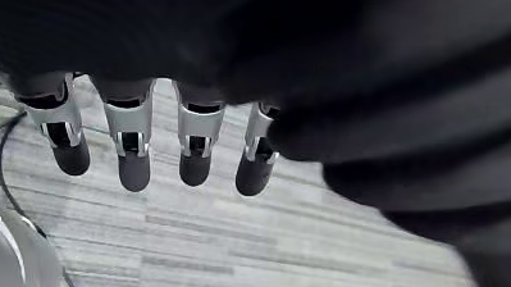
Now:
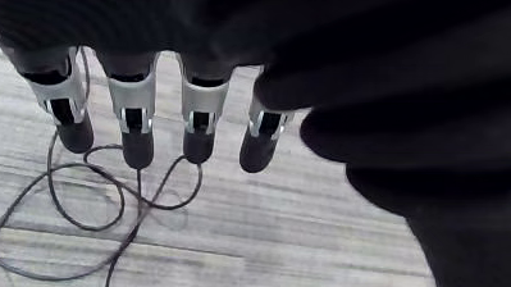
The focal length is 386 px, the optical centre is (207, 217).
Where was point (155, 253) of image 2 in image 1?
hidden
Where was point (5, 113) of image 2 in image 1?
out of view
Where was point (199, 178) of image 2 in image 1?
hidden
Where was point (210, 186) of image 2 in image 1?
hidden
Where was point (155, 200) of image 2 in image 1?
hidden
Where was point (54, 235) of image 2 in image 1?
out of view
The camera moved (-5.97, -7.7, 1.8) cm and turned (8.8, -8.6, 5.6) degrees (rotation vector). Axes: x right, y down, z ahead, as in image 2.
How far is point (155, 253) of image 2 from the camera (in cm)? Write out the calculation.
In image 1: hidden, so can't triangulate
Depth: about 60.6 cm
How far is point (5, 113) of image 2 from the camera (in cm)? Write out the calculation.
In image 1: out of view, so can't triangulate
Depth: about 60.6 cm
